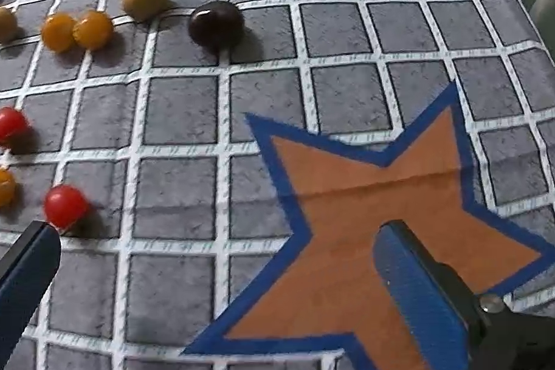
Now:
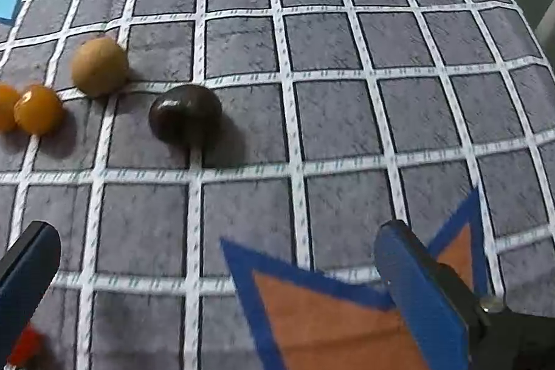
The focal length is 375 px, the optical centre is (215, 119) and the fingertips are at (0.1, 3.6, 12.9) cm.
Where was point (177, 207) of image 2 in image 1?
[209, 92]
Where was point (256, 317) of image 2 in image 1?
[276, 171]
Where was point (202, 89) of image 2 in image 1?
[229, 2]
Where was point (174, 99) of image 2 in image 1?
[207, 10]
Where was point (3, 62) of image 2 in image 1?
[56, 5]
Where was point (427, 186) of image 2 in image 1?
[411, 77]
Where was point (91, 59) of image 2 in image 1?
out of view
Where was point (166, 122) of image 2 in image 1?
[203, 26]
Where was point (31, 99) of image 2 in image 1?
[89, 21]
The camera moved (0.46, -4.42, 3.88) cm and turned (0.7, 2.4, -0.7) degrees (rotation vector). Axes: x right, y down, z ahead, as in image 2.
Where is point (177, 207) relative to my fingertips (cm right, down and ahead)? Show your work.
Same point in image 1: (209, 92)
Lens distortion: small
Corrected for the turn = (209, 92) rotated by (-0.7, -2.4, 0.7) degrees = (194, 96)
Parallax in y = 96 - 207 = -111 px
Pixels from centre = 96 - 119 = -23 px
Depth = (focal length * move down - pixels from centre * move ahead) / parallax = (375 * (-4.42) - (-23) * 3.88) / (-111) = (-1657.5 - (-89.24)) / (-111) = -1568.26 / (-111) = 14.1 cm
Right of the camera = (x - centre x) * depth / focal length = (177 - 215) * 14.1 / 375 = -1.4 cm
Down from the camera = (y - centre y) * depth / focal length = (207 - 119) * 14.1 / 375 = 3.3 cm
From the fingertips = (right, down, depth) - fingertips = (-1.4, 3.3, 14.1) - (0.1, 3.6, 12.9) = (-1.5, -0.3, 1.2) cm
Would the fingertips close on that exact spot? maybe
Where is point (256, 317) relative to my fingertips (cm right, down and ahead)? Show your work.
Same point in image 1: (276, 171)
Lens distortion: too large to triangulate
Depth ≈ 11.5 cm
Right of the camera ≈ 1.4 cm
Down from the camera ≈ 6.8 cm
From the fingertips = (right, down, depth) - fingertips = (1.4, 6.8, 11.5) - (0.1, 3.6, 12.9) = (1.3, 3.2, -1.4) cm
Would the fingertips close on that exact spot? no
